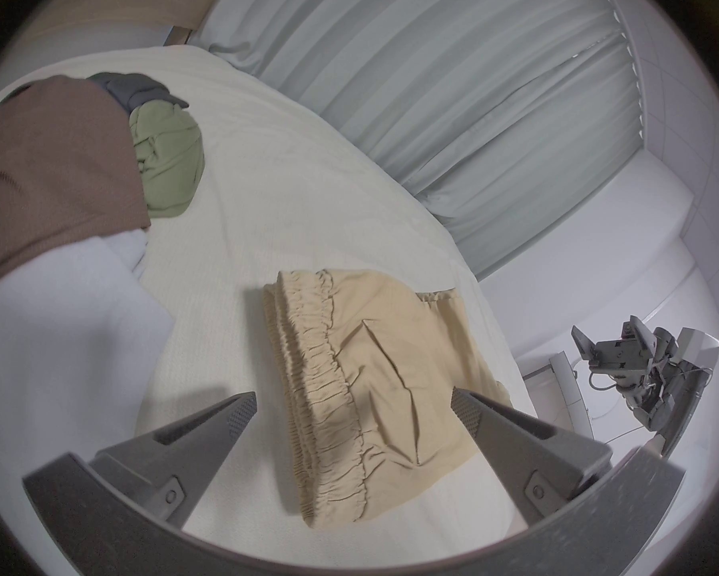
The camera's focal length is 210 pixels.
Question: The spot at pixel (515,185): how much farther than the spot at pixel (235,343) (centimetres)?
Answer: 107.4

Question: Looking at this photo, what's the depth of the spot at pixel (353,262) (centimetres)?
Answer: 27.0

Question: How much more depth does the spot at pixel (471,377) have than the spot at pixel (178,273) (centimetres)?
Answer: 17.8

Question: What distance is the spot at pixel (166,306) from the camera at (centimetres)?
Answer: 9.7

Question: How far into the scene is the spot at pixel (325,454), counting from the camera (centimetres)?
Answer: 8.2

